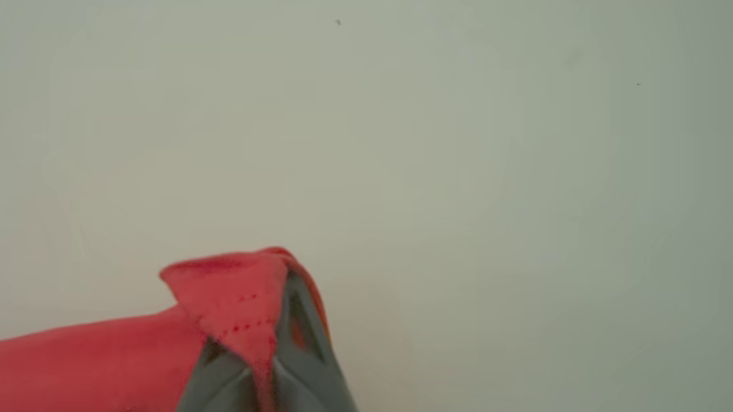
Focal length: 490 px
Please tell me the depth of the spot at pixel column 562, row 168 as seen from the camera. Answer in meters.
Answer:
0.247 meters
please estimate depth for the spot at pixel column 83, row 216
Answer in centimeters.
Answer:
21.8 centimeters
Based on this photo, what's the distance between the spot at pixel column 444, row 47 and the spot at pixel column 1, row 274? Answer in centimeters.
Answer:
23.5 centimeters
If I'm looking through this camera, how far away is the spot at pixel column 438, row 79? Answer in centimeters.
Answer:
23.0 centimeters
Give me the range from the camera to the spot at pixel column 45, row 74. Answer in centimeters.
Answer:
20.4 centimeters
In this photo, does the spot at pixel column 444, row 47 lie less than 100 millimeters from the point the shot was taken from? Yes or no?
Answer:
no
